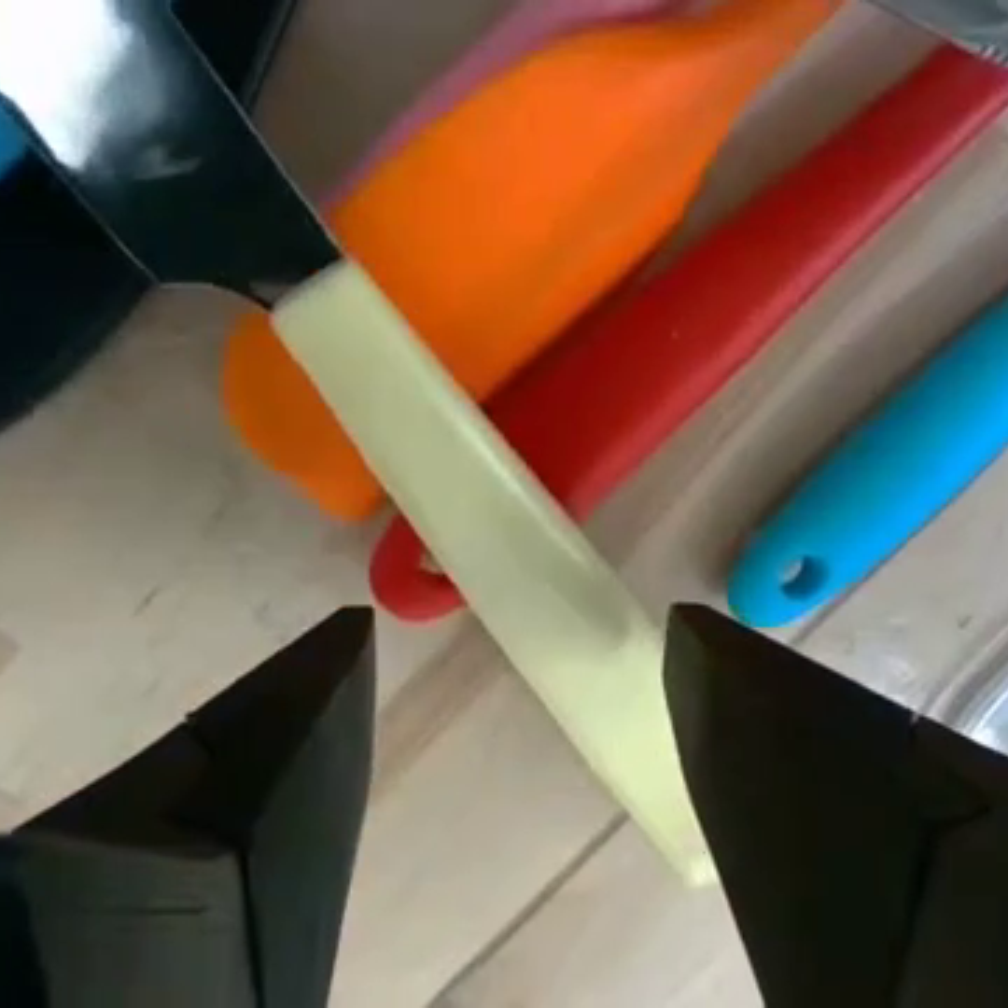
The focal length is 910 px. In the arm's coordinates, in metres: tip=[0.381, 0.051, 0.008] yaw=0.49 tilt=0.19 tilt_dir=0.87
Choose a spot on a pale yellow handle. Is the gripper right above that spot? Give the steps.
Pale yellow handle: pixel (581, 639)
Where the gripper would land: (548, 660)
Error right in the picture ≈ 0.004 m
Error up in the picture ≈ 0.003 m
Picture right, in the arm's axes = (cos(yaw), sin(yaw)) = (cos(0.49), sin(0.49)) = (0.882, 0.471)
Picture up, in the arm's axes = (-sin(yaw), cos(yaw)) = (-0.471, 0.882)
Move = error right * picture right + error up * picture up = 0.004 * (0.882, 0.471) + 0.003 * (-0.471, 0.882) = (0.002, 0.005) m
Target = tip + move = (0.381, 0.051) + (0.002, 0.005) = (0.383, 0.056) m
Length of the move = sqrt(0.002^2 + 0.005^2) = 0.005 m
Lined up (within 0.02 m)? 0.005 < 0.02, so yes
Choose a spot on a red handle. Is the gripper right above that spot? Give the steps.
Red handle: pixel (611, 390)
Where the gripper would land: (548, 660)
Error right in the picture ≈ 0.010 m
Error up in the picture ≈ 0.030 m
Picture right, in the arm's axes = (cos(yaw), sin(yaw)) = (cos(0.49), sin(0.49)) = (0.882, 0.471)
Picture up, in the arm's axes = (-sin(yaw), cos(yaw)) = (-0.471, 0.882)
Move = error right * picture right + error up * picture up = 0.010 * (0.882, 0.471) + 0.030 * (-0.471, 0.882) = (-0.005, 0.031) m
Target = tip + move = (0.381, 0.051) + (-0.005, 0.031) = (0.376, 0.082) m
Length of the move = sqrt((-0.005)^2 + 0.031^2) = 0.031 m
Lined up (within 0.02 m)? 0.031 >= 0.02, so no
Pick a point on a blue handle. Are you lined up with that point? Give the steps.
Blue handle: pixel (959, 410)
Where the gripper would land: (548, 660)
Error right in the picture ≈ 0.060 m
Error up in the picture ≈ 0.027 m
Picture right, in the arm's axes = (cos(yaw), sin(yaw)) = (cos(0.49), sin(0.49)) = (0.882, 0.471)
Picture up, in the arm's axes = (-sin(yaw), cos(yaw)) = (-0.471, 0.882)
Move = error right * picture right + error up * picture up = 0.060 * (0.882, 0.471) + 0.027 * (-0.471, 0.882) = (0.040, 0.052) m
Target = tip + move = (0.381, 0.051) + (0.040, 0.052) = (0.421, 0.103) m
Length of the move = sqrt(0.040^2 + 0.052^2) = 0.066 m
Lined up (within 0.02 m)? 0.066 >= 0.02, so no
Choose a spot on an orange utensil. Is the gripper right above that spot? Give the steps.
Orange utensil: pixel (525, 200)
Where the gripper would land: (548, 660)
Error right in the picture ≈ -0.003 m
Error up in the picture ≈ 0.052 m
Picture right, in the arm's axes = (cos(yaw), sin(yaw)) = (cos(0.49), sin(0.49)) = (0.882, 0.471)
Picture up, in the arm's axes = (-sin(yaw), cos(yaw)) = (-0.471, 0.882)
Move = error right * picture right + error up * picture up = -0.003 * (0.882, 0.471) + 0.052 * (-0.471, 0.882) = (-0.027, 0.044) m
Target = tip + move = (0.381, 0.051) + (-0.027, 0.044) = (0.354, 0.095) m
Length of the move = sqrt((-0.027)^2 + 0.044^2) = 0.052 m
Lined up (within 0.02 m)? 0.052 >= 0.02, so no
